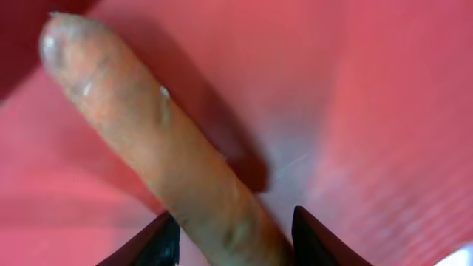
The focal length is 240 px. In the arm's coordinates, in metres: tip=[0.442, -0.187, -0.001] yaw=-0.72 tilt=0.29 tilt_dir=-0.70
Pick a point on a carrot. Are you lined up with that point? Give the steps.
Carrot: at (148, 126)
Going straight down, the gripper lands at: (234, 218)
Gap right in the image ≈ -0.025 m
Gap up in the image ≈ 0.046 m
Image right, in the arm's axes = (cos(yaw), sin(yaw)) = (cos(-0.72), sin(-0.72)) = (0.752, -0.659)
Image up, in the arm's axes = (-sin(yaw), cos(yaw)) = (0.659, 0.752)
Move = gap right × image right + gap up × image up = -0.025 × (0.752, -0.659) + 0.046 × (0.659, 0.752) = (0.012, 0.051) m
New position = tip + move = (0.442, -0.187) + (0.012, 0.051) = (0.454, -0.136) m
Length of the move = √(0.012² + 0.051²) = 0.052 m
Lined up (within 0.02 m)? 0.052 ≥ 0.02, so no
